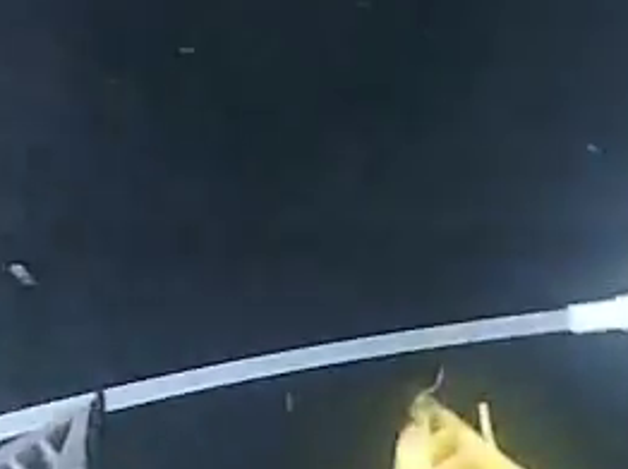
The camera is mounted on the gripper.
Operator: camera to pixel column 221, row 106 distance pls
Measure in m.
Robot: That's 0.175 m.
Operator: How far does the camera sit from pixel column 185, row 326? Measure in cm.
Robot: 17.8 cm or so.
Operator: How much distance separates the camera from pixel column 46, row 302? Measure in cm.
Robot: Estimated at 17.6 cm.
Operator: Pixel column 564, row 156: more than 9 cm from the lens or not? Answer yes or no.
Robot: Yes.
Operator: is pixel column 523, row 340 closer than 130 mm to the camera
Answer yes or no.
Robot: No.
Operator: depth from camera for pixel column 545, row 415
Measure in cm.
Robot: Around 18.5 cm.
